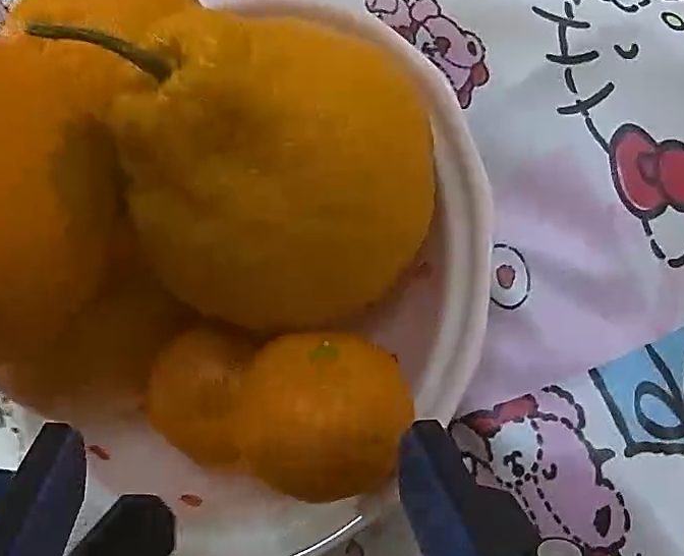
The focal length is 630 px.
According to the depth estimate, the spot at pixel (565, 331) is 16.5 cm from the camera.
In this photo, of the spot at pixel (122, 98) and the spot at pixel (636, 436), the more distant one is the spot at pixel (636, 436).
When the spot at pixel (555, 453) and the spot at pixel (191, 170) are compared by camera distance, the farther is the spot at pixel (555, 453).
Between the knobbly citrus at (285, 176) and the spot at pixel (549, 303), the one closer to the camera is the knobbly citrus at (285, 176).
